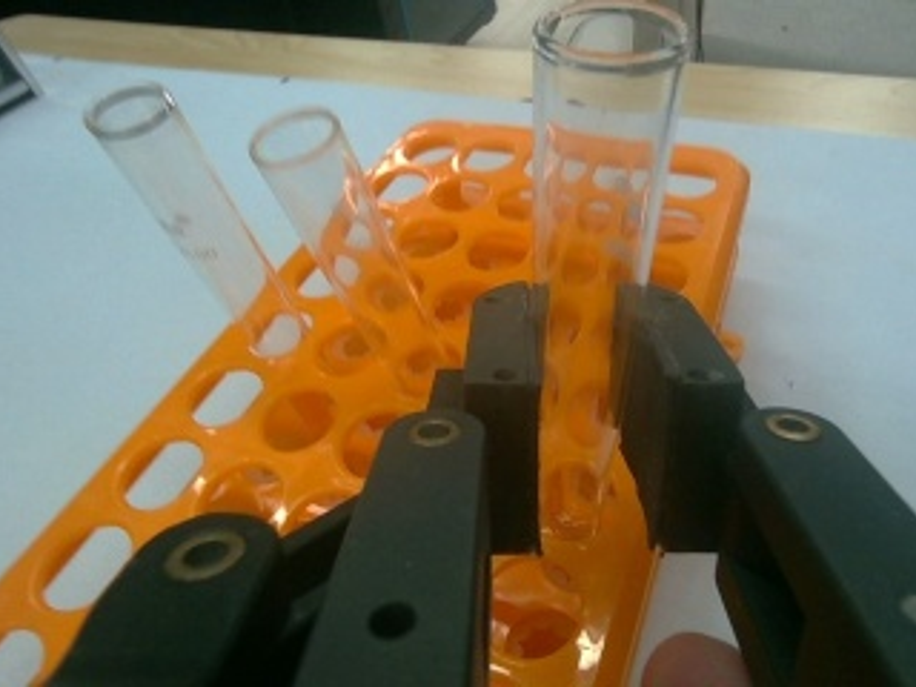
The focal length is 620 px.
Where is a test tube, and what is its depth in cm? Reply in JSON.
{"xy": [141, 133], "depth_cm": 11.0}
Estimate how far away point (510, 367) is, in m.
0.08
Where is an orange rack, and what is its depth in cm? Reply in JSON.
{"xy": [256, 439], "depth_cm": 14.6}
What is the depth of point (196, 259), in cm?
13.4
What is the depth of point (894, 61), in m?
1.69
